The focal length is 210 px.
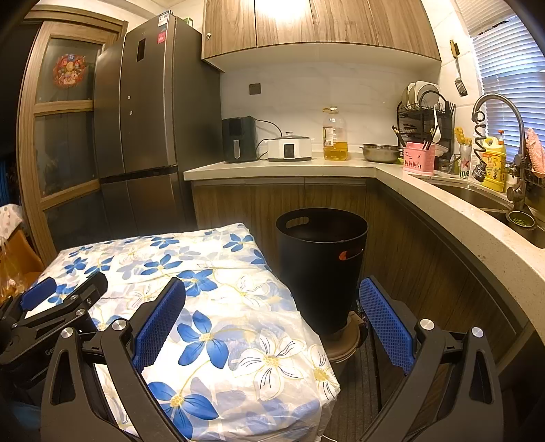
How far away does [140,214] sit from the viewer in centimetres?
108.8

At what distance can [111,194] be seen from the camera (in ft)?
3.614

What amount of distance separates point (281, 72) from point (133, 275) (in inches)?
60.84

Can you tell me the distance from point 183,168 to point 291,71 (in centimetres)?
103.6

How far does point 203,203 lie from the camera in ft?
3.701

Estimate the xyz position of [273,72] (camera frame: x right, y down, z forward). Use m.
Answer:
(0.008, -1.092, 1.289)

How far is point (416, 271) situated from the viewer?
48.5cm

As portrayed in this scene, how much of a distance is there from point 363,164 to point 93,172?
1768 millimetres

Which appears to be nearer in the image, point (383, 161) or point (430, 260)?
point (430, 260)

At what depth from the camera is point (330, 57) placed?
108.1 cm

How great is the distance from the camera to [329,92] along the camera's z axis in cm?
127.2

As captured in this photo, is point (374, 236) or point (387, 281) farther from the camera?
point (374, 236)

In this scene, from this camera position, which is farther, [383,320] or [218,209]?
[218,209]

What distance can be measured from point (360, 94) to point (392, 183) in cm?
99.1

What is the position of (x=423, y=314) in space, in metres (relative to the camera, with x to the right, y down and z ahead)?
(0.380, 0.235, 0.397)

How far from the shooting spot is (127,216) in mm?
1120

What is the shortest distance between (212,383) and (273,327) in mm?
126

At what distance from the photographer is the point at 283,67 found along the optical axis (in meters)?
1.262

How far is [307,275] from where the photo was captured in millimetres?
433

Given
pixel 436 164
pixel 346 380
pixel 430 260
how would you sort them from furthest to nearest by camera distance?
1. pixel 436 164
2. pixel 346 380
3. pixel 430 260

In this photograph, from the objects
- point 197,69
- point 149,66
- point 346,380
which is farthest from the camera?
point 197,69

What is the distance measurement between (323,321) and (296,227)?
0.885ft

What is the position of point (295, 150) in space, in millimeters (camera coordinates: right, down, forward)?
(129, -404, 1160)
